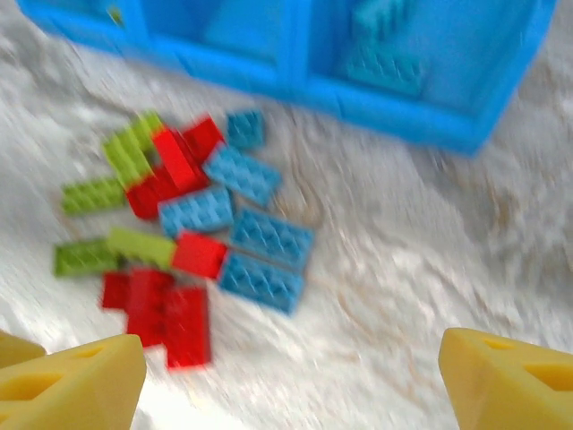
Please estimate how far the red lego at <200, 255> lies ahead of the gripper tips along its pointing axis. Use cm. 17.0 cm
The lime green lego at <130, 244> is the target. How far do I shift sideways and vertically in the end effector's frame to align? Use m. left by 0.133 m and down by 0.075 m
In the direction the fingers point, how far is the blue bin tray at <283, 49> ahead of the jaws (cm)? 22.0 cm
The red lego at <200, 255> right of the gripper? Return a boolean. false
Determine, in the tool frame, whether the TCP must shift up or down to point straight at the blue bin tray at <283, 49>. up
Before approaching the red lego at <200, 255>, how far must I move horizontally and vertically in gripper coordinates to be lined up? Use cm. left by 7.0 cm and down by 7.7 cm
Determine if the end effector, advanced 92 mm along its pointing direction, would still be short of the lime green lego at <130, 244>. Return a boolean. true
